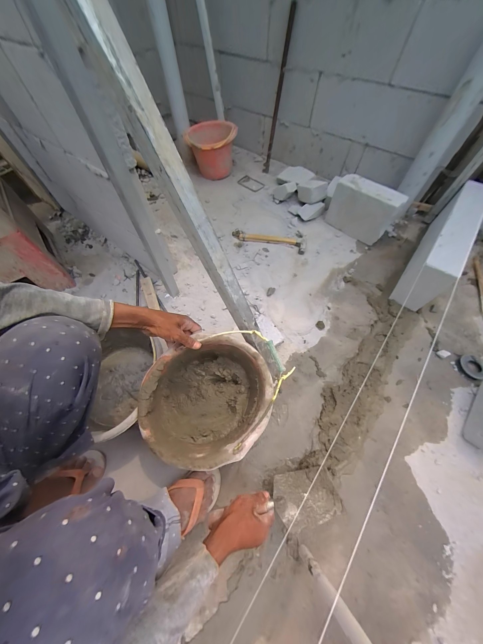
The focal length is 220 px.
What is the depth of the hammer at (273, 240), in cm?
102.6
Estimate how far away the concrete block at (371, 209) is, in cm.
97.2
